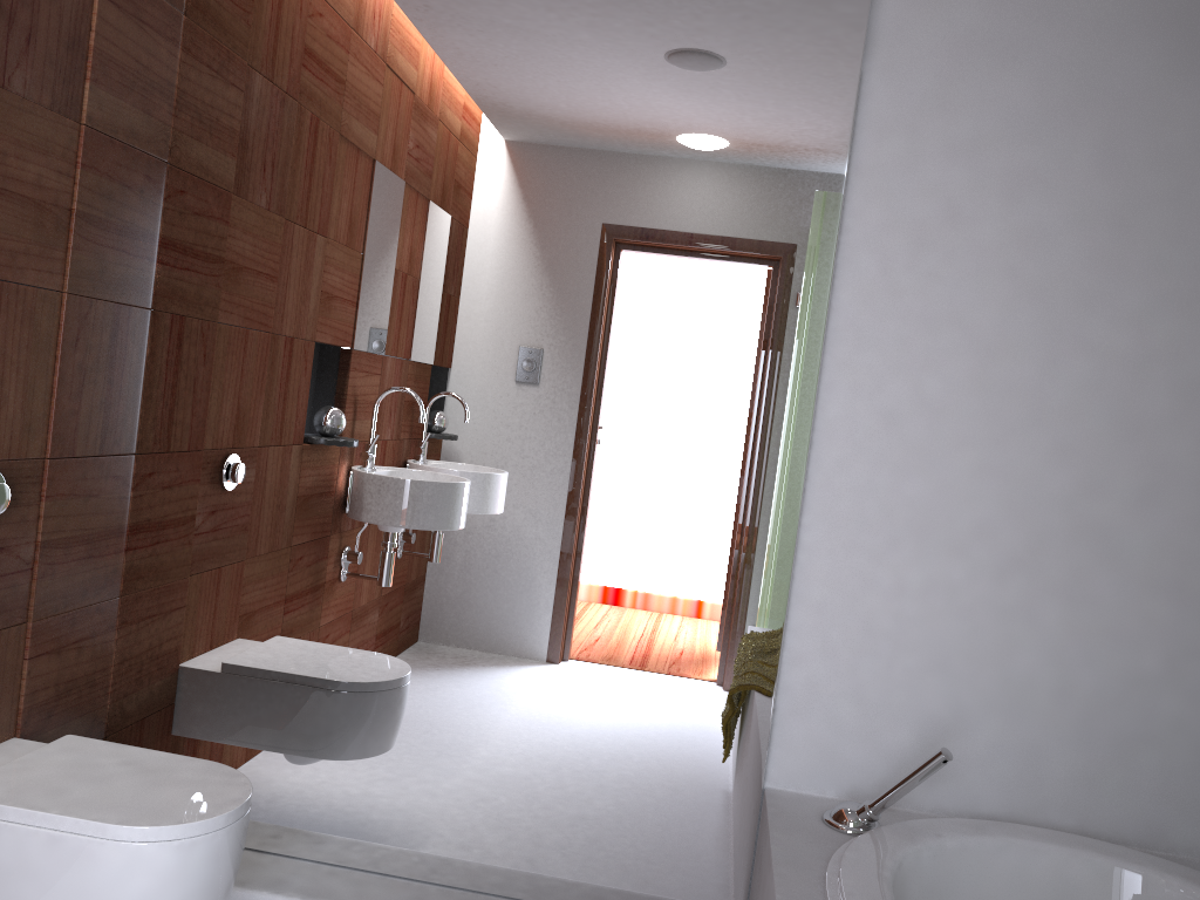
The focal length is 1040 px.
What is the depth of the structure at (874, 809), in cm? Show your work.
Opposite edges: (826, 824), (952, 755)
Real size ≈ 27.1 cm
Size in the image = √((952 − 826)² + (824 − 755)²) = 144 px
Depth = focal length × real size ÷ size in the image = 1040 × 27.1 ÷ 144 = 195.7 cm
